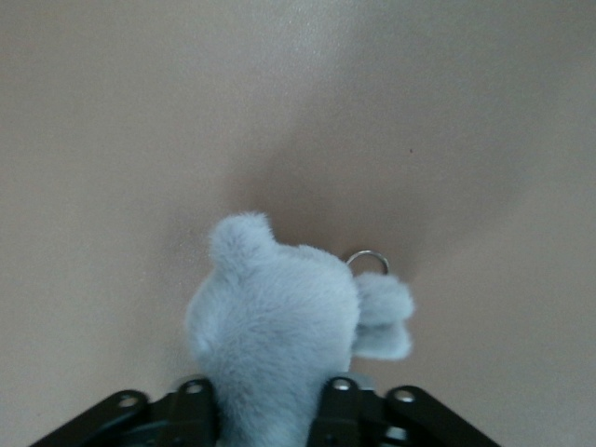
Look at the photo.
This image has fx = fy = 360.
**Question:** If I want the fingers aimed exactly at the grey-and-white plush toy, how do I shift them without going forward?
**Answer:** right 0.4 cm / up 3.3 cm

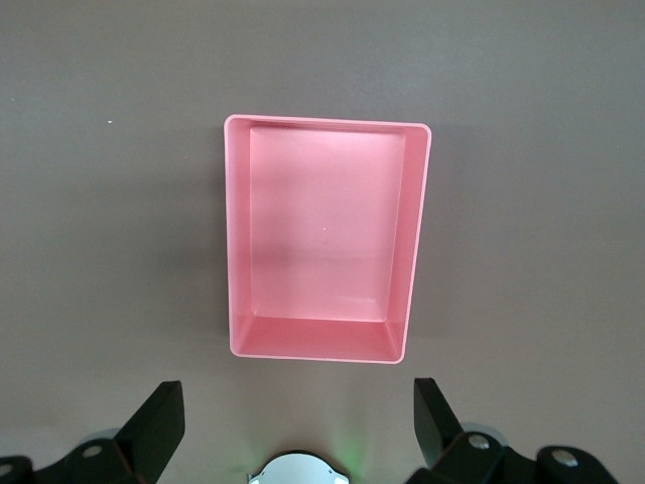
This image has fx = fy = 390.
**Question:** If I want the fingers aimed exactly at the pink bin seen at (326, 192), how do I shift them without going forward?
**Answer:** right 1.6 cm / up 8.7 cm

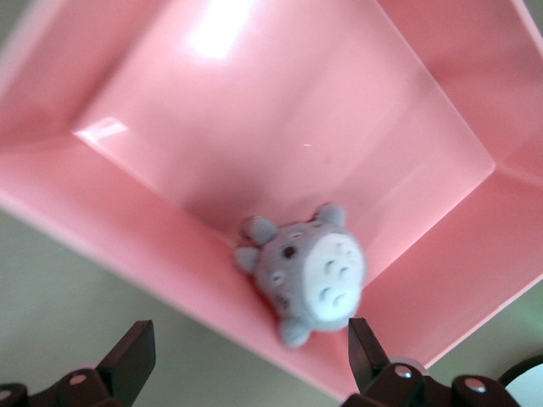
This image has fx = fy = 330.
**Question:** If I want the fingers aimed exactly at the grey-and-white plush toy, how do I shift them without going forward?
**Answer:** right 3.7 cm / up 0.3 cm

